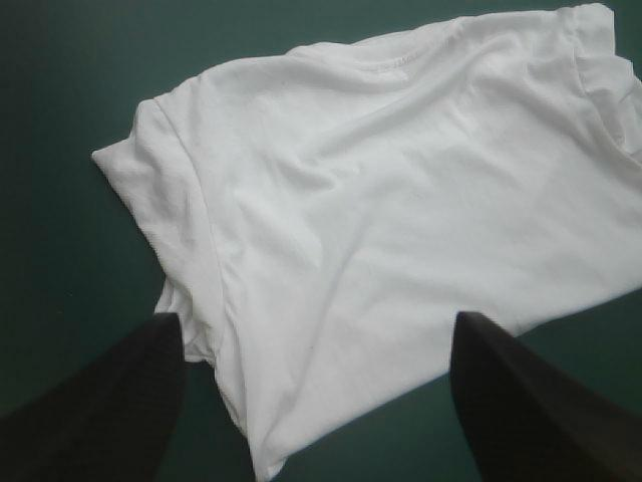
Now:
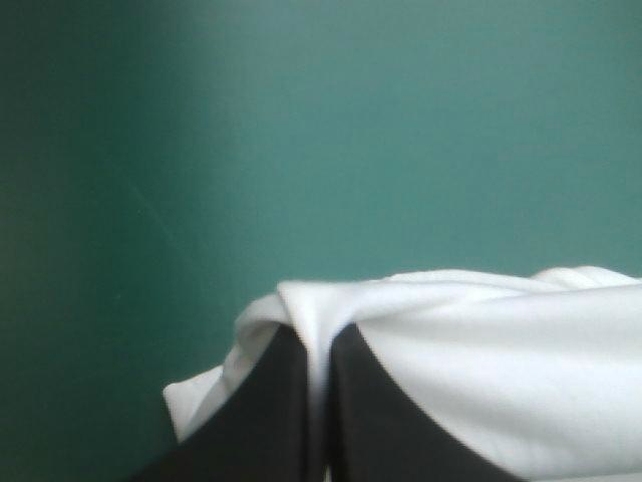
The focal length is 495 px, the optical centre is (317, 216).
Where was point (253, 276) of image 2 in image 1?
[122, 98]
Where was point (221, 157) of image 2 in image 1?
[75, 28]
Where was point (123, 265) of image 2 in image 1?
[39, 110]
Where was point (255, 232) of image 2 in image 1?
[115, 72]
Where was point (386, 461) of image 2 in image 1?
on the gripper
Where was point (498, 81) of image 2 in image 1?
out of view
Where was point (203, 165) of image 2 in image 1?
[65, 37]
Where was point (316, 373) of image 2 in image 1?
moved
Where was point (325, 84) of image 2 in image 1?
out of view
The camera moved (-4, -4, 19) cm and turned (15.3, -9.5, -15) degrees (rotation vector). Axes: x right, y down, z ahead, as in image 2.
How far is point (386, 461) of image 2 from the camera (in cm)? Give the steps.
Match in image 1: it moves with the camera, so can't triangulate
Estimated depth ≈ 6.2 cm
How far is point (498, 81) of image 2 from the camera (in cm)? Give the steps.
Match in image 1: out of view, so can't triangulate
Estimated depth ≈ 32.1 cm
